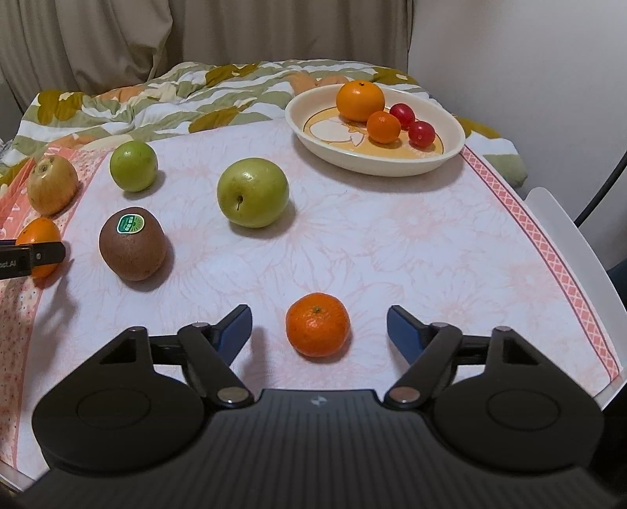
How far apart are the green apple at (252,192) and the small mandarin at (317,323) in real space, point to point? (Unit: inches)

4.1 in

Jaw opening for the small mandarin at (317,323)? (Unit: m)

0.033 m

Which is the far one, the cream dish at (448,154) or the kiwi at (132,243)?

the cream dish

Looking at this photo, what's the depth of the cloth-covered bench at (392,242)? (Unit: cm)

22.2 cm

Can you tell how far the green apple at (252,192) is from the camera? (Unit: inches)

7.8 in

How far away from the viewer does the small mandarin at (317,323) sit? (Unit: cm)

14.0 cm

